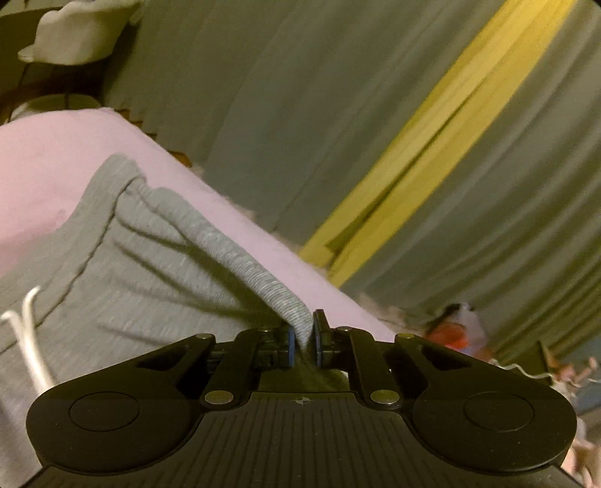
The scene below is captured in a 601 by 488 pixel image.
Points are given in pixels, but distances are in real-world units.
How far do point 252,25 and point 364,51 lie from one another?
0.427 metres

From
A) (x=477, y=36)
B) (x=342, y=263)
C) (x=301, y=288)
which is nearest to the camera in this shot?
(x=301, y=288)

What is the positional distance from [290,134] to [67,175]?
0.861 meters

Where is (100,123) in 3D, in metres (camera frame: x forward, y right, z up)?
(0.347, -0.338, 0.208)

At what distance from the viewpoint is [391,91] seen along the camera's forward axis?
0.843m

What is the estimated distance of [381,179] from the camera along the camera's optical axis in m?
1.021

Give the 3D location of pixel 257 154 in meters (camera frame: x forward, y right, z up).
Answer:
(1.083, -0.182, 0.379)

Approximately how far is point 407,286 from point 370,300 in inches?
7.69

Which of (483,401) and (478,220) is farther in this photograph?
(478,220)

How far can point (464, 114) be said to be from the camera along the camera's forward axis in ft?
2.644

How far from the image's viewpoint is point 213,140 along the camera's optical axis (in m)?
1.095

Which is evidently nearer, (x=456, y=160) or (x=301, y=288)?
(x=301, y=288)

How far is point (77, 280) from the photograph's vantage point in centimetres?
18.8

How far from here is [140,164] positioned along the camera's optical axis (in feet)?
1.144

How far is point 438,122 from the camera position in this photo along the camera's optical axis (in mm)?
852

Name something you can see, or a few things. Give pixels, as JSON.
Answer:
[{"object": "pink bed", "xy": [45, 158]}, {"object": "grey pants", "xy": [124, 285]}, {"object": "white drawcord", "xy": [32, 338]}]

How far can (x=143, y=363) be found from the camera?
0.071 metres

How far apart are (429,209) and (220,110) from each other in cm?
91.5
